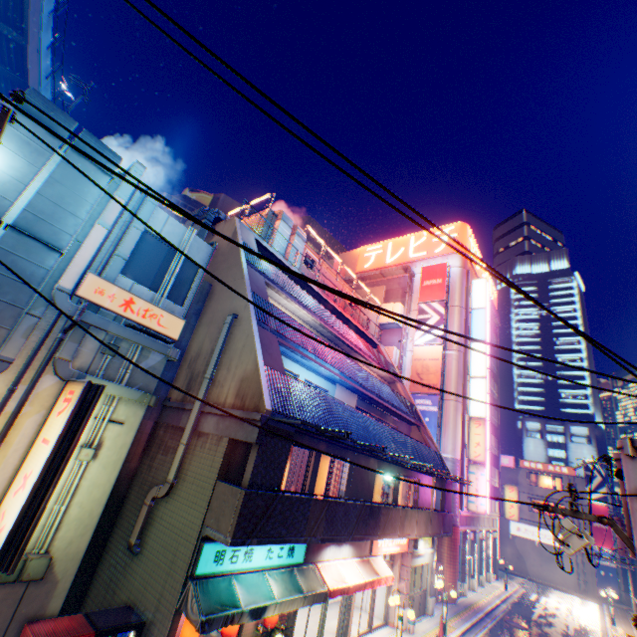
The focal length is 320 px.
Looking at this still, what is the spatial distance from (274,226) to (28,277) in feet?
46.9

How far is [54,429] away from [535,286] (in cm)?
9362

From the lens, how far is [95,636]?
6.96 meters

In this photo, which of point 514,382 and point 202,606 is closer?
point 202,606

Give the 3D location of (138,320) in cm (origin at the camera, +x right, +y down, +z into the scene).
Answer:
(-500, 7, 886)

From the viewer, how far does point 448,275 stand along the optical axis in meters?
32.3

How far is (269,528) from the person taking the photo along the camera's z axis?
27.9 feet

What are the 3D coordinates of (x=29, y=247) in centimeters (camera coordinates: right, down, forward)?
(-640, -158, 705)

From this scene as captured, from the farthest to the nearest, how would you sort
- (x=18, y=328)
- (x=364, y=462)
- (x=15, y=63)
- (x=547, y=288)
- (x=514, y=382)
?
(x=547, y=288), (x=514, y=382), (x=15, y=63), (x=364, y=462), (x=18, y=328)

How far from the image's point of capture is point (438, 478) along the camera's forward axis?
69.8ft

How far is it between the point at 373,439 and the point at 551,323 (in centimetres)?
7788

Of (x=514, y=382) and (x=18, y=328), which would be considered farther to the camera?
(x=514, y=382)

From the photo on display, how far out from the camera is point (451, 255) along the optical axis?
109ft

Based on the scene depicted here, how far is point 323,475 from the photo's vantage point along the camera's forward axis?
1328 centimetres

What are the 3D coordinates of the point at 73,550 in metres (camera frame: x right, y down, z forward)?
(-5.81, 5.50, 7.54)

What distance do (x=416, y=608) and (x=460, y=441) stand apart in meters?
11.8

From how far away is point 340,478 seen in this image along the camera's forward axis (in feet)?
46.0

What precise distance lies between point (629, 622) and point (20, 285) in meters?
46.7

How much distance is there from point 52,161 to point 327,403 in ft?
36.0

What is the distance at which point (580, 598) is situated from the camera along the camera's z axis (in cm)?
3256

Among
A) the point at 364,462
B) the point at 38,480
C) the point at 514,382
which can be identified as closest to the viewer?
the point at 38,480

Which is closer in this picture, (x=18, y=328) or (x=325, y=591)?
(x=18, y=328)

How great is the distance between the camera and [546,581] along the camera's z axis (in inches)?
1414
